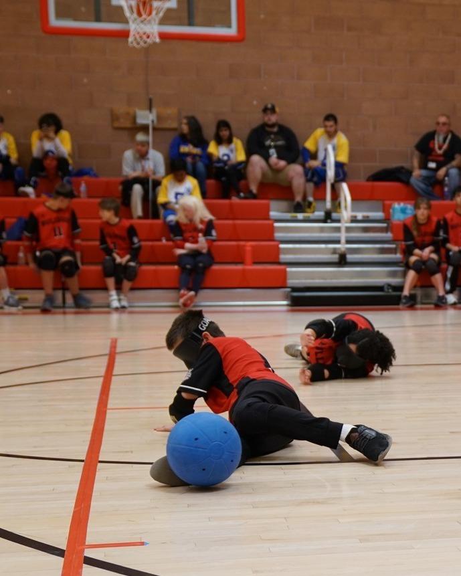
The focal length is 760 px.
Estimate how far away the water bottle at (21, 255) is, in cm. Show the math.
Edge pixels: (21, 245), (21, 265)
Actual size ≈ 27.6 cm
Size in pixels = 265 - 245 = 20 px
Depth = focal length · actual size / size in pixels = 760 · 27.6 / 20 = 1048.8 cm
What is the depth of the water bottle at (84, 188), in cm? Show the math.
Edge pixels: (83, 179), (83, 198)
Actual size ≈ 29.3 cm
Size in pixels = 198 - 179 = 19 px
Depth = focal length · actual size / size in pixels = 760 · 29.3 / 19 = 1172.0 cm
